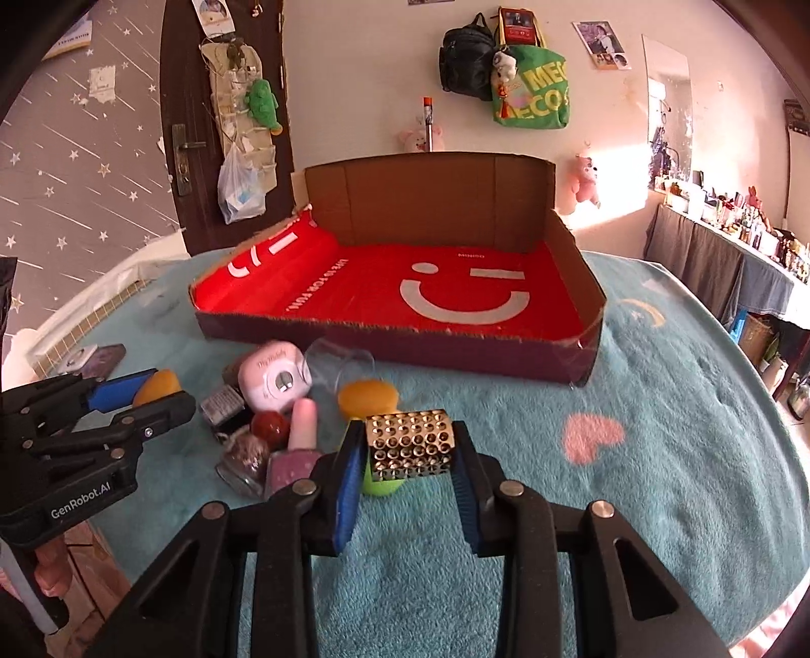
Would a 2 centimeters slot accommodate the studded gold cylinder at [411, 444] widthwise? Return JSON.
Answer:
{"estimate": false}
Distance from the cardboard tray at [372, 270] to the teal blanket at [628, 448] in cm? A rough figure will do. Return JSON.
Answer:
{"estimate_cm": 33}
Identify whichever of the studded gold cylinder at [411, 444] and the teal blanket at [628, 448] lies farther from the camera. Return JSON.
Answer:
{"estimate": "teal blanket"}
